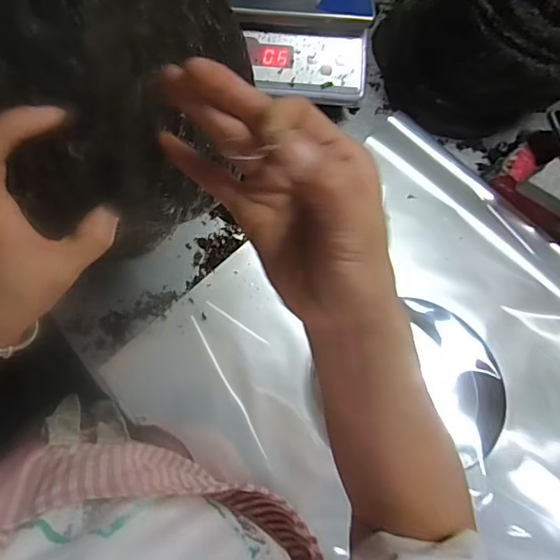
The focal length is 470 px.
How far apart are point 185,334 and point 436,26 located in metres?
0.55

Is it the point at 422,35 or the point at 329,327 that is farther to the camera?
the point at 422,35

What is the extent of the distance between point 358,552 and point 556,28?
623 millimetres

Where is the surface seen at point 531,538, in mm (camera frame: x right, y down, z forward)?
(255, 267, 631)

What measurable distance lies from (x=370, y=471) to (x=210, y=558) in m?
0.13

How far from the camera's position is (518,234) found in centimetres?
70.1

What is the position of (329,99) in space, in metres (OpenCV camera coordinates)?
(0.066, -0.261, 0.664)

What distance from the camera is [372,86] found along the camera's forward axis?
73.6 centimetres

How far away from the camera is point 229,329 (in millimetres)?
598

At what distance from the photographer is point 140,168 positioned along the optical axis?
0.25 m

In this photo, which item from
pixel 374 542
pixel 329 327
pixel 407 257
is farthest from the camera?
pixel 407 257

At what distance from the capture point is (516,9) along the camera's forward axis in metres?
0.61

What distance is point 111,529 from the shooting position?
25.3 centimetres

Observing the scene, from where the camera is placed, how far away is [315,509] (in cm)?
56.6

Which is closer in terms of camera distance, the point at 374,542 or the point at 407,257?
the point at 374,542

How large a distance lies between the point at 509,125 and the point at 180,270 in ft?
1.74

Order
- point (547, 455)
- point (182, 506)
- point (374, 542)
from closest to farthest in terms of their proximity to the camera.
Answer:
point (182, 506) → point (374, 542) → point (547, 455)

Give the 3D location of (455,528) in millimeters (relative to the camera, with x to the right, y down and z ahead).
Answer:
(103, 152, 360)

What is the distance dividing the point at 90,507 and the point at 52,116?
21.6 centimetres

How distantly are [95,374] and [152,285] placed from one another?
0.13 meters

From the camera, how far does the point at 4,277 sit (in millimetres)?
228

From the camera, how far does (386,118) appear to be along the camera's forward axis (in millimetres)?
716

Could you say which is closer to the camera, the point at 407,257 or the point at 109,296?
the point at 109,296
